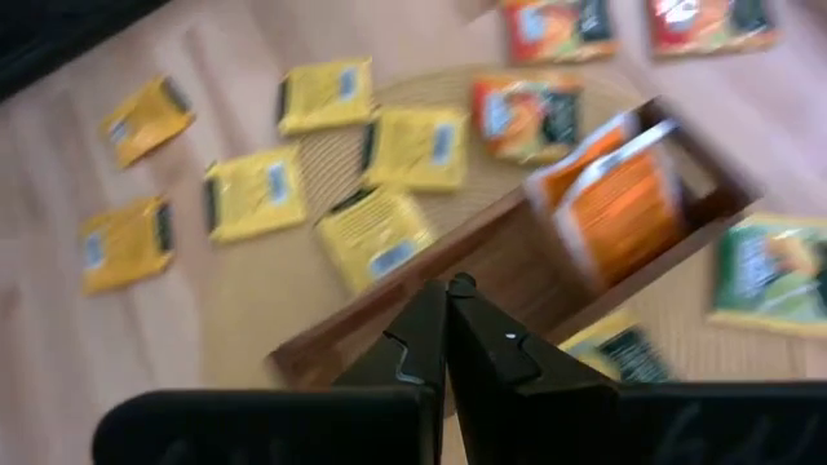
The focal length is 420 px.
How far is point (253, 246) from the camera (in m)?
0.307
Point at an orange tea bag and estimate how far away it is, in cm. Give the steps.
Pixel: (618, 218)
Endpoints: (566, 247), (676, 178)
Span in the image = sqrt((676 - 566)**2 + (247 - 178)**2) = 130 px
Real span ~ 6.9 cm
Distance from the camera = focal length * real span / span in the image = 420 * 6.9 / 130 = 22.3 cm
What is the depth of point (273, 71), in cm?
35.2
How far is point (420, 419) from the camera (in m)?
0.035
